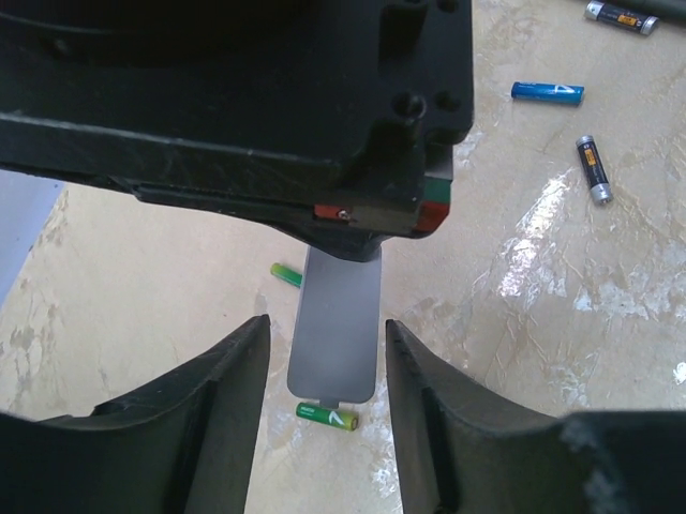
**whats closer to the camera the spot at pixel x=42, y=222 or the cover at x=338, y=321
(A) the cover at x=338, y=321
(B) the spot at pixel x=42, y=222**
(A) the cover at x=338, y=321

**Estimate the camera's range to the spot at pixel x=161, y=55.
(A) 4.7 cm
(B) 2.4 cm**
(A) 4.7 cm

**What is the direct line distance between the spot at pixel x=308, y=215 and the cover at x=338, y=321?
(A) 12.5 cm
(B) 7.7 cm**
(B) 7.7 cm

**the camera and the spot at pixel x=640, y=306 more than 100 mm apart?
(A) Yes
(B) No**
(A) Yes

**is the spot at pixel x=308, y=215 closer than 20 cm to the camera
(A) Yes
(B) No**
(A) Yes

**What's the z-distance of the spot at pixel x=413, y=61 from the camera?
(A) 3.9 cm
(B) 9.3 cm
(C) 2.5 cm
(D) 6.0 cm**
(D) 6.0 cm

